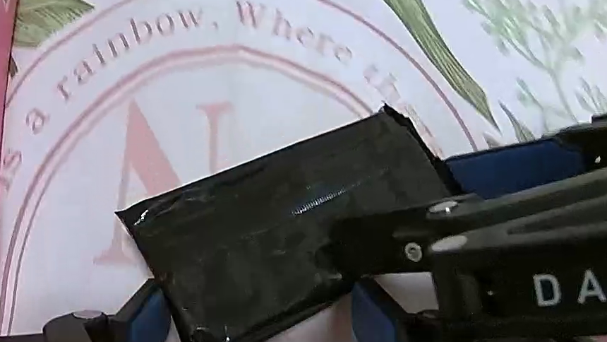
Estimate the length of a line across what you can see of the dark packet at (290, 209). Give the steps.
Physical span ≈ 5.4 cm
Edges: (266, 155), (332, 302)
Span in the image = √((332 - 266)² + (302 - 155)²) = 161 px
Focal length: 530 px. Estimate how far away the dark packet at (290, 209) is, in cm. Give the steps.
Distance = focal length × physical span / span in the image = 530 × 5.4 / 161 = 17.8 cm
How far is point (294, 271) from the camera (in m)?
0.16
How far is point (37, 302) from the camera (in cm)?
17.9
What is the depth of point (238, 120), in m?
0.22
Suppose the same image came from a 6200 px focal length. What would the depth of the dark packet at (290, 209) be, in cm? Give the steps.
Distance = focal length × physical span / span in the image = 6200 × 5.4 / 161 = 208.0 cm
